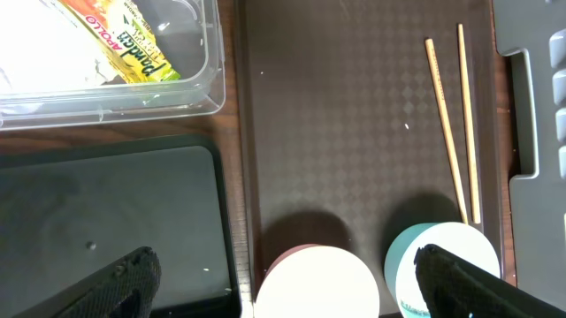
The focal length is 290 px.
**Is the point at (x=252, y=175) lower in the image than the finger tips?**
no

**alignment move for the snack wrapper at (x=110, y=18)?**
14.8 centimetres left, 7.4 centimetres up

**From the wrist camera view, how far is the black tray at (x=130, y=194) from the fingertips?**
23.6 centimetres

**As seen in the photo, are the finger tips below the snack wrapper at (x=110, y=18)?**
yes

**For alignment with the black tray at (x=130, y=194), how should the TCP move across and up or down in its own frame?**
15.0 centimetres left, 8.1 centimetres down

